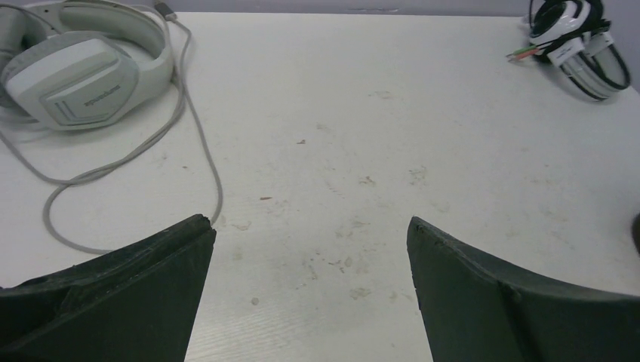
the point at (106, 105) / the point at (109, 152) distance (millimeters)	52
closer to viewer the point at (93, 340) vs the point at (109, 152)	point at (93, 340)
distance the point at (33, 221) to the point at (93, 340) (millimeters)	323
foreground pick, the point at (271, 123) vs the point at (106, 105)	point at (106, 105)
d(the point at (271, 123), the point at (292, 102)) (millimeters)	48
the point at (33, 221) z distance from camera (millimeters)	308
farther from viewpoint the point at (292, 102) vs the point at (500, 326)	point at (292, 102)
